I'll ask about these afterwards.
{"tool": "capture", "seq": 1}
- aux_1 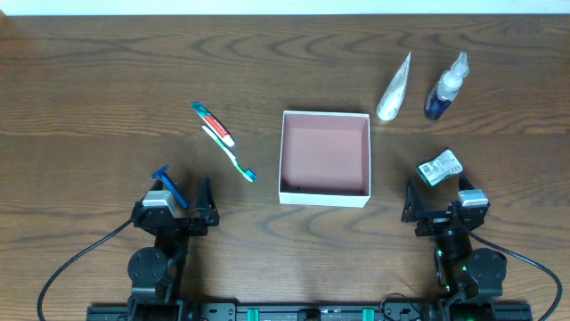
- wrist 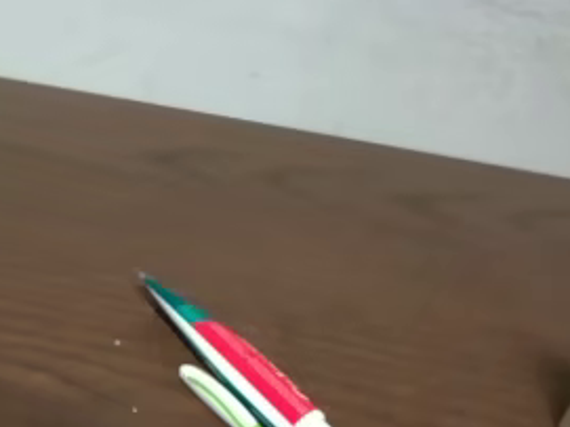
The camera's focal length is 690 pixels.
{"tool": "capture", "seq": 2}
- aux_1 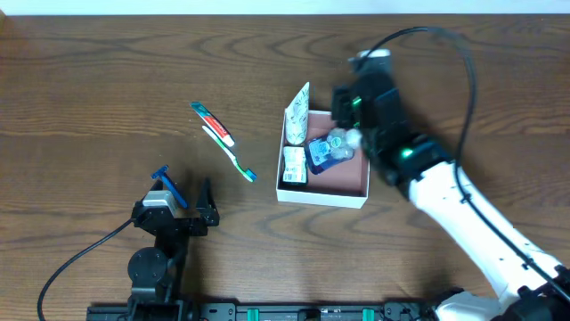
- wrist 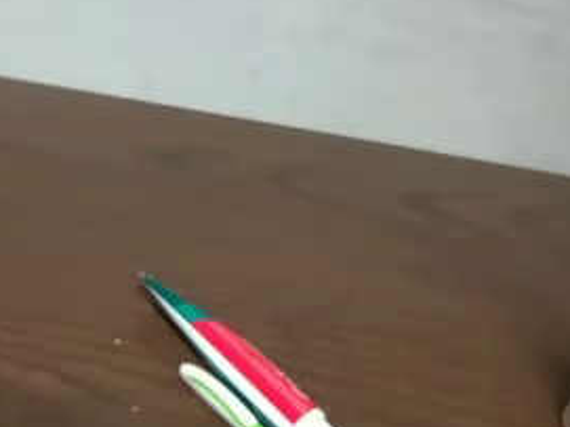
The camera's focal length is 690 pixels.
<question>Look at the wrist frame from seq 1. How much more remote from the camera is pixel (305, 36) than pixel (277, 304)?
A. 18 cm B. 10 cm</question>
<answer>A.</answer>
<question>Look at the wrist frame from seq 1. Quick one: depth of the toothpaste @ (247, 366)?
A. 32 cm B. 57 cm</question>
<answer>A.</answer>
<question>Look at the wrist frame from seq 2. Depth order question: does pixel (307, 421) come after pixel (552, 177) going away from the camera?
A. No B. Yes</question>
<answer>A.</answer>
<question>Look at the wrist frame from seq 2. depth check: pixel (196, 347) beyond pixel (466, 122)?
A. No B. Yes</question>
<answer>A.</answer>
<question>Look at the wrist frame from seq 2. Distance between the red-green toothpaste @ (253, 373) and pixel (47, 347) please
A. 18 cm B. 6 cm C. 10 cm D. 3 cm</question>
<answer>C.</answer>
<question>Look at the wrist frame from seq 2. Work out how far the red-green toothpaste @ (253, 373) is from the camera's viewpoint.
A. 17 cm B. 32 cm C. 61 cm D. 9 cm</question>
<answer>B.</answer>
